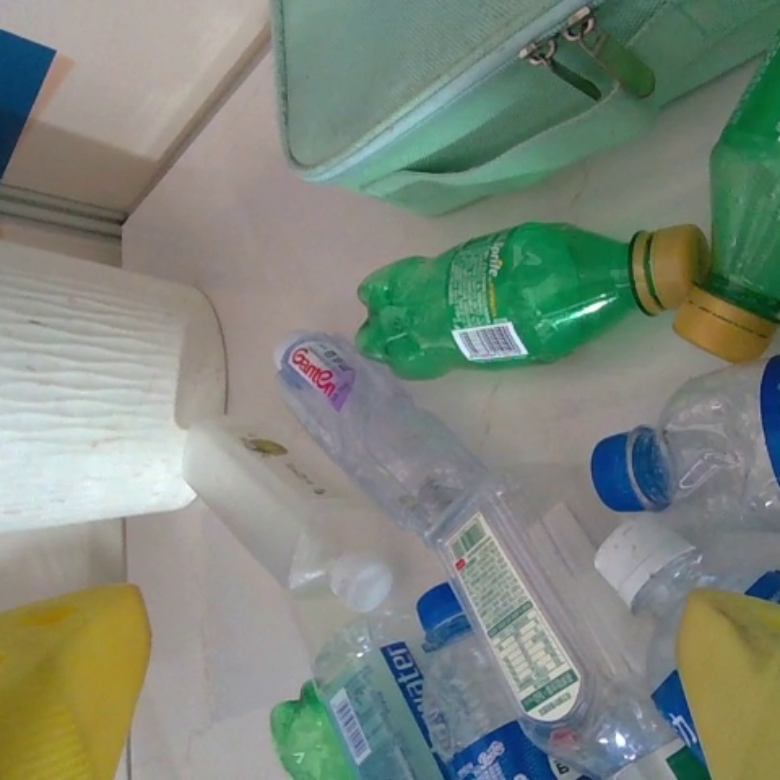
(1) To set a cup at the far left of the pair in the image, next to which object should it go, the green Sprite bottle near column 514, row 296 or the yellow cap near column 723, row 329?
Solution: The green Sprite bottle
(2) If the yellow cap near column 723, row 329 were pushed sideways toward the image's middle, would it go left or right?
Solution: Left
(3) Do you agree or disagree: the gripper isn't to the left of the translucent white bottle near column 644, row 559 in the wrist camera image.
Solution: Disagree
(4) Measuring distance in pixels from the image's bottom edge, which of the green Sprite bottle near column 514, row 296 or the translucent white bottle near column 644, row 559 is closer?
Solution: The translucent white bottle
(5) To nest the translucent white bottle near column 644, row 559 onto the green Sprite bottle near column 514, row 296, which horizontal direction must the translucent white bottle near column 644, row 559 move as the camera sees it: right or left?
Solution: Left
